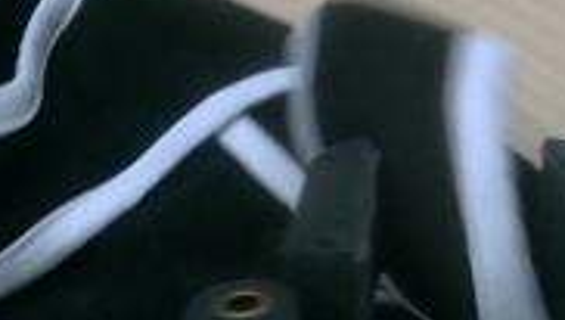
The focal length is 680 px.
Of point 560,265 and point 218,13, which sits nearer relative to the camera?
point 560,265

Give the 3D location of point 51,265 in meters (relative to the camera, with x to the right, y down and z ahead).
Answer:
(-0.055, 0.025, 0.175)

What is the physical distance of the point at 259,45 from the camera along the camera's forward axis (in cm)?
21.0

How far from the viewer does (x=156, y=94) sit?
20.3 cm

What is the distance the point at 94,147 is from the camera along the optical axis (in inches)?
7.72

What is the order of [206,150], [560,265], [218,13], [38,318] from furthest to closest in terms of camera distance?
[218,13], [206,150], [38,318], [560,265]

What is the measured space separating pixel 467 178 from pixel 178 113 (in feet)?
0.36

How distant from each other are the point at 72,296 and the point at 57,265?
0.036 feet

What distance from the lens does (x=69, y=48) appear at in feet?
0.70

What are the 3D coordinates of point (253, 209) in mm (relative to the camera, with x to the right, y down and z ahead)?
(-7, 13, 178)

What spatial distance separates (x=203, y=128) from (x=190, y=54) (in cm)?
2.9

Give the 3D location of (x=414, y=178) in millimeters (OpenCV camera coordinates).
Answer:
(24, 3, 119)

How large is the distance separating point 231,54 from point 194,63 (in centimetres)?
1.1

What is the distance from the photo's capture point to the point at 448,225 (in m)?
0.10

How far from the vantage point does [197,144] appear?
19.0cm

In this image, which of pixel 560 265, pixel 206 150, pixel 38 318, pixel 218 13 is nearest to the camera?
pixel 560 265

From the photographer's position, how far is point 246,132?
19.0 centimetres

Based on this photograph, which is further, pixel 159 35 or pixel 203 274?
pixel 159 35

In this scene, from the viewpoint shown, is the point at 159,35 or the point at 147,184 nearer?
the point at 147,184

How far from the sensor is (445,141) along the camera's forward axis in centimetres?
11.7

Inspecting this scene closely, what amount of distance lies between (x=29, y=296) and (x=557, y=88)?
0.15m

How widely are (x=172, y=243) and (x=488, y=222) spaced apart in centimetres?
9.6

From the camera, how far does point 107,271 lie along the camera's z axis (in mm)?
172
